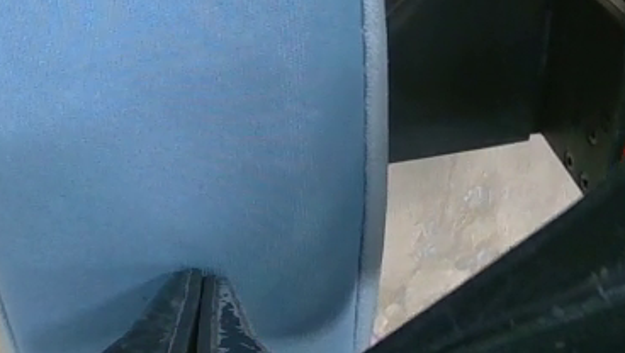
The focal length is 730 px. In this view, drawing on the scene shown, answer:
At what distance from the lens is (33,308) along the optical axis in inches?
5.23

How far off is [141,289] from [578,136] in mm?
118

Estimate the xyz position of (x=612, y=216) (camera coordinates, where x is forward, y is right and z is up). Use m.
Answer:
(0.107, 0.042, -0.006)

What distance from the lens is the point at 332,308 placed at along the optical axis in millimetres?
151

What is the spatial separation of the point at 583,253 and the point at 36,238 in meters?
0.090

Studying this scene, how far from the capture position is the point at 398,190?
0.238 metres

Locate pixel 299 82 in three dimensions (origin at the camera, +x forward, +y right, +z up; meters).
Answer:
(0.130, -0.003, 0.017)

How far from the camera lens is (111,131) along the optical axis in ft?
0.405

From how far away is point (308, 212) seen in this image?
14.0cm

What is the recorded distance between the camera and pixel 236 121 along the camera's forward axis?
129 millimetres

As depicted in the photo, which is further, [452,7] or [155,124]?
[452,7]

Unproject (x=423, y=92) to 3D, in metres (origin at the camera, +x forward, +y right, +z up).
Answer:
(0.199, 0.029, 0.022)

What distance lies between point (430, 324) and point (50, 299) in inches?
2.71

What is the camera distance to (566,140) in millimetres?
199

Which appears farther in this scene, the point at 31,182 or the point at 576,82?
the point at 576,82

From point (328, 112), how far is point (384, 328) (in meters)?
0.138

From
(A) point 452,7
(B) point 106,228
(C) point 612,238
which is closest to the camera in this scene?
(C) point 612,238

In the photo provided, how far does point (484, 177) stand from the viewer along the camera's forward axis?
0.253 m

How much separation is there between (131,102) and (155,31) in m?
0.013

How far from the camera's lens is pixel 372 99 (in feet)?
0.446

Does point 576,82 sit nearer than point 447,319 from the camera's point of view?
No

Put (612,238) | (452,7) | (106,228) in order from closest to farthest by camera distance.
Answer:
(612,238) → (106,228) → (452,7)
